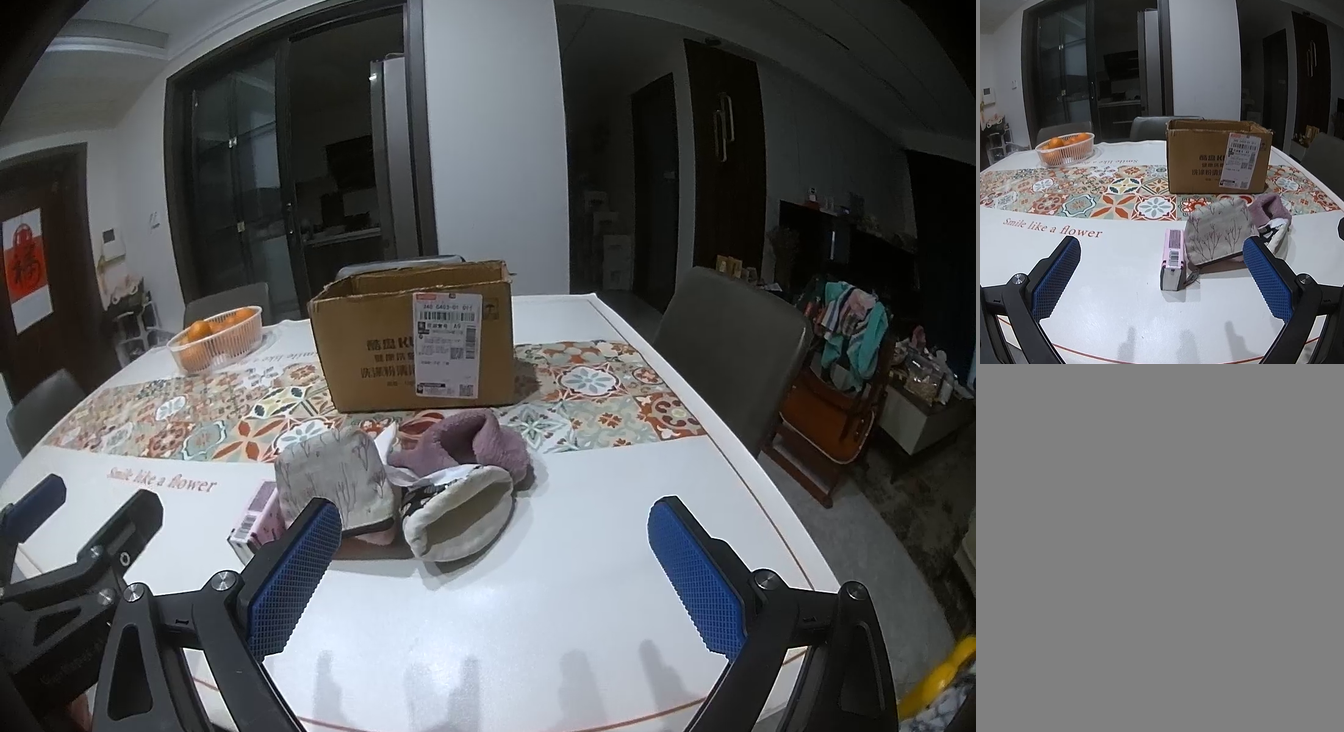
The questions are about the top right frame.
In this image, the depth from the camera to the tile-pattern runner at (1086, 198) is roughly 45.7 centimeters.
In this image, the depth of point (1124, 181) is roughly 53.2 centimeters.
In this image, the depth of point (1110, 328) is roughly 18.1 centimeters.
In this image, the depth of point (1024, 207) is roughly 42.5 centimeters.
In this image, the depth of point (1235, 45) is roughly 128.2 centimeters.
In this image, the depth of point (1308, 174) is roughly 51.4 centimeters.
